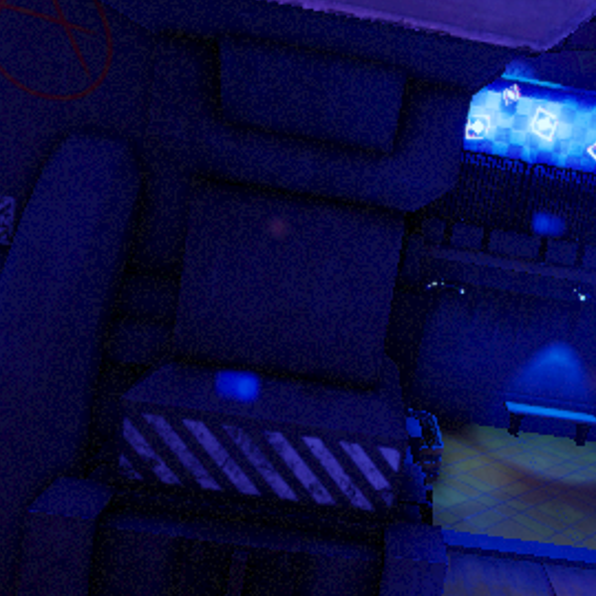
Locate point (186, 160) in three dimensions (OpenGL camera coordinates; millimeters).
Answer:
(-1003, 1330, -7073)

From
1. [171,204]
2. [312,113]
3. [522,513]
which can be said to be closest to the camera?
[312,113]

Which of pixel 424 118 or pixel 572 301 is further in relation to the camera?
pixel 572 301

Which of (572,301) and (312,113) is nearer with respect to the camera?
(312,113)

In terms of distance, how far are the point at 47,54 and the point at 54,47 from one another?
12 centimetres

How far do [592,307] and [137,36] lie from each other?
520 inches

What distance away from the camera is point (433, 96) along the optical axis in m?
6.58

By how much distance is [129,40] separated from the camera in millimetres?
9093

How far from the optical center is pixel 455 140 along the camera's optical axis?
6.64 meters

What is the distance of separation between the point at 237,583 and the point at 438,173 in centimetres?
437

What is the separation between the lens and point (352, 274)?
7.23 m

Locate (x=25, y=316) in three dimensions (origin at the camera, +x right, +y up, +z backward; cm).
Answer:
(-289, -20, -838)

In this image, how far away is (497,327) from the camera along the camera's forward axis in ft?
58.4

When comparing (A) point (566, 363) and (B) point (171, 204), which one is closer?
(B) point (171, 204)

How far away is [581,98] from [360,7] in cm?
2132

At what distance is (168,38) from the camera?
676cm

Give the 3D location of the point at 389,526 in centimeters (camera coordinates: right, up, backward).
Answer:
(101, -240, -738)

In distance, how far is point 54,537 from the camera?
710 centimetres

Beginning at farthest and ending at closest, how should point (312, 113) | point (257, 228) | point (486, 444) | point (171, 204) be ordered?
point (486, 444)
point (171, 204)
point (257, 228)
point (312, 113)

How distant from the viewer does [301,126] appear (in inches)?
263

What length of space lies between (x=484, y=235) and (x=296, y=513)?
464 inches

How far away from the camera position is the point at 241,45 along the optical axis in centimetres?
613

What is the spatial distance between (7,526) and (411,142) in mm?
6128
